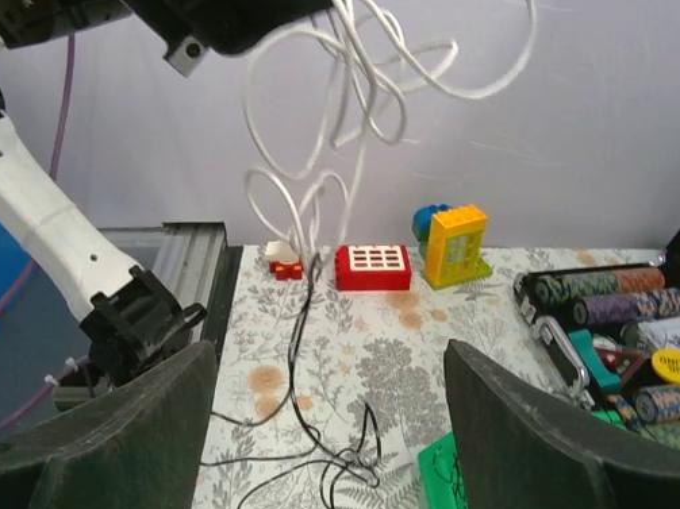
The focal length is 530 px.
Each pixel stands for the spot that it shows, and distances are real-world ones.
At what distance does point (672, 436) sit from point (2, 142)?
0.674 meters

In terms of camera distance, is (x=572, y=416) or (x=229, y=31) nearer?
(x=572, y=416)

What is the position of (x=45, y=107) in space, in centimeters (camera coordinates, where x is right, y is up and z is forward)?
(-39.1, 19.5, 70.6)

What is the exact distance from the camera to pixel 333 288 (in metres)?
0.729

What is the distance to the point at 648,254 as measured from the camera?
0.810m

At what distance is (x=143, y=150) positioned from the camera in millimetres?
758

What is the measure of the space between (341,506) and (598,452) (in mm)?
460

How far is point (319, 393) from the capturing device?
0.584 metres

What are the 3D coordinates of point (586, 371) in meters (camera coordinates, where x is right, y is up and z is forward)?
(0.256, -0.123, 0.546)

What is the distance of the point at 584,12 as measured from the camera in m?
0.664

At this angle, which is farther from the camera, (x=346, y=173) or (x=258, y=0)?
(x=346, y=173)

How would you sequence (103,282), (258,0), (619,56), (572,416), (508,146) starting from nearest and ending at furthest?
(572,416), (258,0), (103,282), (619,56), (508,146)

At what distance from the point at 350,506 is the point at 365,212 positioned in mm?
473

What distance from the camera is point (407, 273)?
71.3 centimetres

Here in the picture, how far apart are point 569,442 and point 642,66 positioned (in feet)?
2.507

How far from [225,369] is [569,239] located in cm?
59.2

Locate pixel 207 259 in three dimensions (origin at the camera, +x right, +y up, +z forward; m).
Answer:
(-0.194, -0.009, 0.777)

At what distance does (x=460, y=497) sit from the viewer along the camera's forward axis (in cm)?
44.9

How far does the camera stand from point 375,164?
0.795 metres

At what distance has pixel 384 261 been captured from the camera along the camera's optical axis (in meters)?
0.726

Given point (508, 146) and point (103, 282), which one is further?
point (508, 146)

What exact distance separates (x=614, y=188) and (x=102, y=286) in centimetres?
72.2

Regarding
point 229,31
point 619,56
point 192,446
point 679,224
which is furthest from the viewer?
point 679,224
